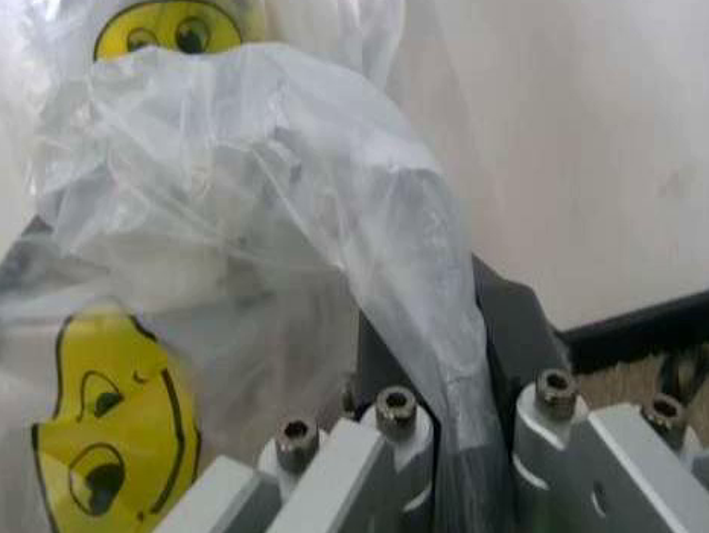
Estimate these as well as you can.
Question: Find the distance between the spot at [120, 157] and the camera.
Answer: about 14.9 centimetres

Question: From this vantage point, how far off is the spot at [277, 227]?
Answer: about 12.1 centimetres

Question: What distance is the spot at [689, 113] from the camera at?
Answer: about 40.0 centimetres

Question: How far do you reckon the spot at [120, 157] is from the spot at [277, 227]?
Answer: about 6.0 centimetres

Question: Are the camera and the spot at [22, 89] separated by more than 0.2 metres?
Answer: yes

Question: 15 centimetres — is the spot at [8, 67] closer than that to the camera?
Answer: no

